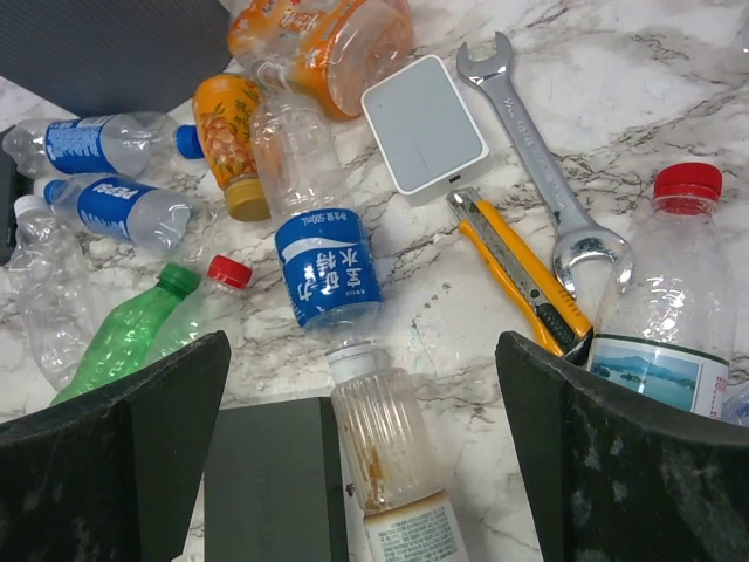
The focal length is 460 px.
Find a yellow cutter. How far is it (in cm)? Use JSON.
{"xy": [563, 328], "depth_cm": 27.2}
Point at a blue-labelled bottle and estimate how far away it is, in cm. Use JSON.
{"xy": [323, 248], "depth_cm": 29.9}
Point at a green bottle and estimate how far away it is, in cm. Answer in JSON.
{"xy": [115, 354], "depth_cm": 35.2}
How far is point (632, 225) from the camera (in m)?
0.29
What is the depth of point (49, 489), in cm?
7.0
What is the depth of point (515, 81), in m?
0.34
